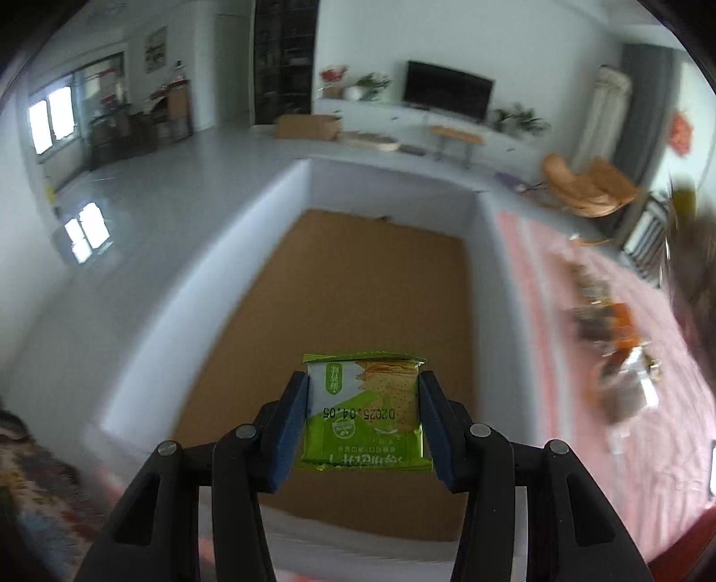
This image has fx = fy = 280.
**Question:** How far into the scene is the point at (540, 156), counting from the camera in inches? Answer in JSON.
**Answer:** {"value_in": 77.7}

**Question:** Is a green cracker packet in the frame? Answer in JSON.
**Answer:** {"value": true}

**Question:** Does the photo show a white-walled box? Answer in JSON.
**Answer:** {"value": true}

